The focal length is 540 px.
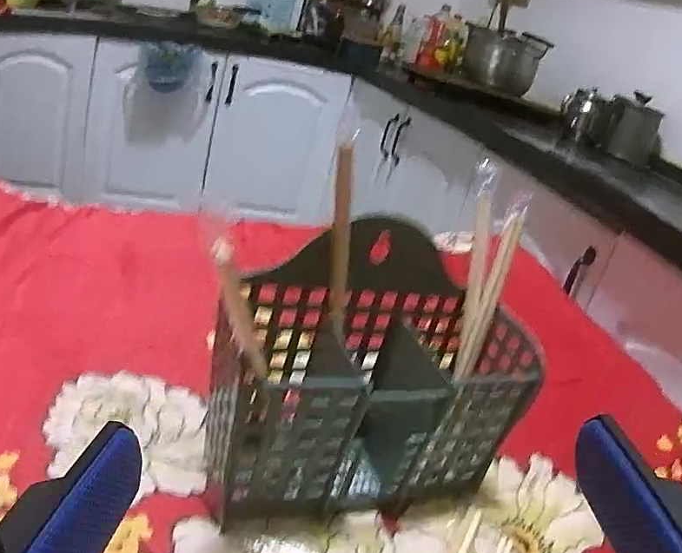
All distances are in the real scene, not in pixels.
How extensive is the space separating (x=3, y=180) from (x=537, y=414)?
1.73 m

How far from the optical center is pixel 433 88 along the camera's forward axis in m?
1.28

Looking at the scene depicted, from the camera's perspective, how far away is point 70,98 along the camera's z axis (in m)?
1.44

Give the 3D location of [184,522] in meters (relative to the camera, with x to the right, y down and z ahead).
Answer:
(-0.086, 0.134, 0.262)

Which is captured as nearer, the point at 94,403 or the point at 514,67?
the point at 94,403

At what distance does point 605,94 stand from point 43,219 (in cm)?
142.7

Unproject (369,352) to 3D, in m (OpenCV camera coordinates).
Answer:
(0.018, 0.048, 0.333)

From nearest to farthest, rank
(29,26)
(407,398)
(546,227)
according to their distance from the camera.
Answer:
(407,398) < (546,227) < (29,26)

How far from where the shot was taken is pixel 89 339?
36.9 cm

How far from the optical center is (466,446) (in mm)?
306

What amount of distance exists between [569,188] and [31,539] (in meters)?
0.77

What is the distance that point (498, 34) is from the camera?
1305 millimetres

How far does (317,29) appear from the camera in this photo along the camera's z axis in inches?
77.57

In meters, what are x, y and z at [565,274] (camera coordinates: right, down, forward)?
(0.327, -0.003, 0.736)

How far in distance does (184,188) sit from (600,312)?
1.40 meters

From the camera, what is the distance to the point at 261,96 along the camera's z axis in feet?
5.28

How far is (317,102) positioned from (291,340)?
58.40 inches

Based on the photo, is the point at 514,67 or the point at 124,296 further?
the point at 514,67

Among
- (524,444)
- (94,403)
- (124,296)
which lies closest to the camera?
(94,403)

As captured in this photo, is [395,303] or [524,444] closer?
[395,303]

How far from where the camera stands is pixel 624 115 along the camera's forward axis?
1.09 m

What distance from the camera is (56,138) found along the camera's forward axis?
149.0 cm

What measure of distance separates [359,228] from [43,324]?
0.850 feet
